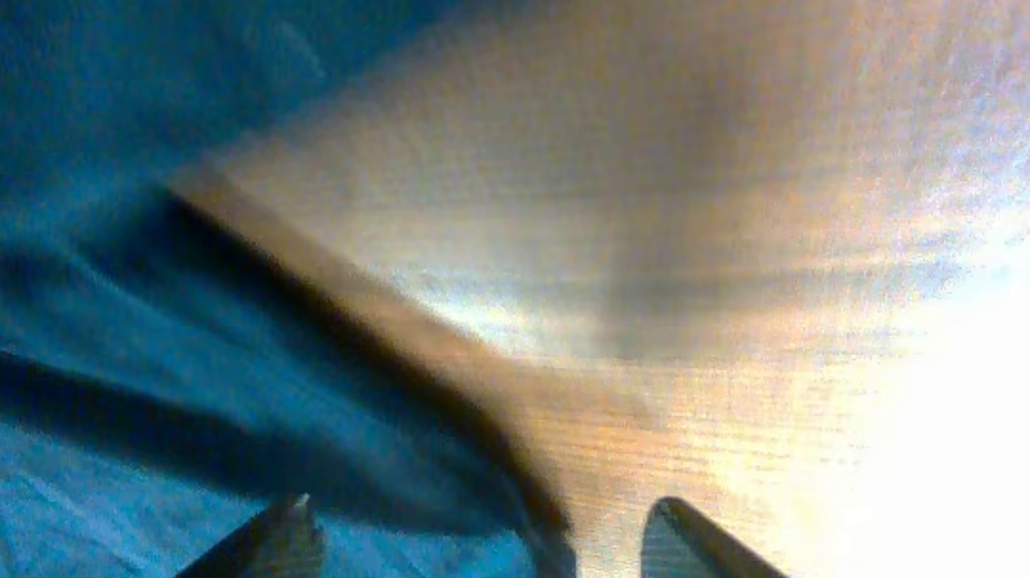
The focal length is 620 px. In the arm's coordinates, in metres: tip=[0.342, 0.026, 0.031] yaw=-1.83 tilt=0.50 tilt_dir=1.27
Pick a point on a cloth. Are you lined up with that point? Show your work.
Cloth: at (84, 321)
Spot straight below the gripper: (579, 394)
Offset right in the image ≈ -0.143 m
Offset up in the image ≈ -0.008 m (measured parallel to the ground, though from here the point appears above the landing spot)
Image right, in the arm's axes = (cos(yaw), sin(yaw)) = (cos(-1.83), sin(-1.83)) = (-0.256, -0.967)
Image up, in the arm's axes = (-sin(yaw), cos(yaw)) = (0.967, -0.256)
Move = offset right × image right + offset up × image up = -0.143 × (-0.256, -0.967) + (-0.008) × (0.967, -0.256) = (0.029, 0.140) m
Goal = tip + move = (0.342, 0.026) + (0.029, 0.140) = (0.371, 0.166) m
Length of the move = √(0.029² + 0.140²) = 0.143 m
Lined up (within 0.02 m)? 0.143 ≥ 0.02, so no
